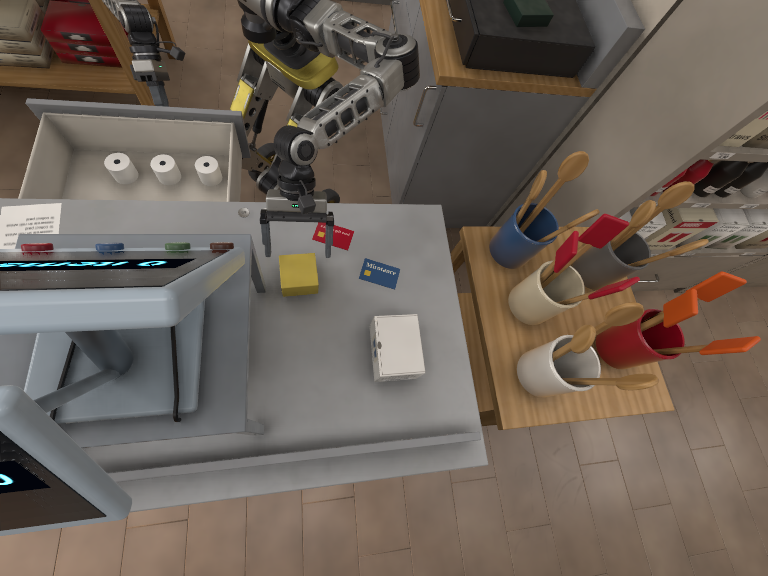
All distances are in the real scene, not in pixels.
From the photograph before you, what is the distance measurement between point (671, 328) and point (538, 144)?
883 mm

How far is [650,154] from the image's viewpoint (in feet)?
3.554

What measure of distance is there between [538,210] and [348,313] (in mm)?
538

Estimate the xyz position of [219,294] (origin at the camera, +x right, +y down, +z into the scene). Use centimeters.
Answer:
(-24.5, 1.0, 56.7)

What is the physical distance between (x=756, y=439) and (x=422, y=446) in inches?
86.55

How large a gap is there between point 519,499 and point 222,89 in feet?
8.306

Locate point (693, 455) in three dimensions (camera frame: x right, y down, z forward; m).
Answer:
(1.466, 0.794, 1.803)

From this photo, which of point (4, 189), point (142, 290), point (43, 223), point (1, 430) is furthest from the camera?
point (4, 189)

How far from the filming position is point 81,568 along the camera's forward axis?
127.3 cm

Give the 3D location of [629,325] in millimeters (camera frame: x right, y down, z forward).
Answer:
(580, 89, 899)

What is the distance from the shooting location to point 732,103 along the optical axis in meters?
0.873

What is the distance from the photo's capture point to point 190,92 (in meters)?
2.077

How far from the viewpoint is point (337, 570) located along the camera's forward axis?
1.394m

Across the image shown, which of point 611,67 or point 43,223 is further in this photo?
point 611,67

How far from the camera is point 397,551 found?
144.9 cm

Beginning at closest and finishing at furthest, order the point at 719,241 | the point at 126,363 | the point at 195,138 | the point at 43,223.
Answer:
1. the point at 126,363
2. the point at 43,223
3. the point at 195,138
4. the point at 719,241

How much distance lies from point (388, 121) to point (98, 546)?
6.887 feet

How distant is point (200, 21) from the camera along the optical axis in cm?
228.4

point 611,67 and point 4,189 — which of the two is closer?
point 611,67

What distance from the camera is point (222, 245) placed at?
19.73 inches

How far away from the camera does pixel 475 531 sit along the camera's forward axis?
152.1 centimetres

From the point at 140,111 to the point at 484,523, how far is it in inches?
71.99

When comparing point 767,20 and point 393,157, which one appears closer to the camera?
point 767,20
